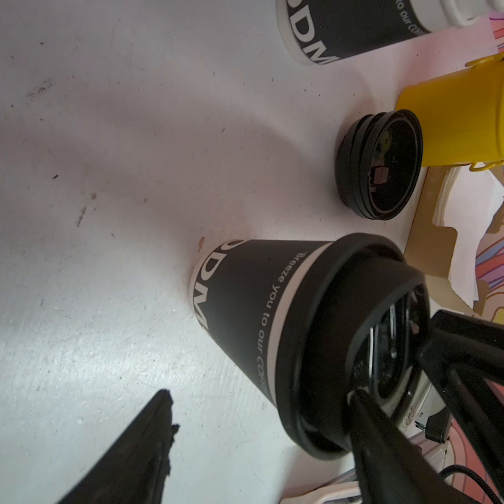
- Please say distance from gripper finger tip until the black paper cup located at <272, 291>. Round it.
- 4 cm
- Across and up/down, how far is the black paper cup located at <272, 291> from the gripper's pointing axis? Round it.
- right: 1 cm / up: 2 cm
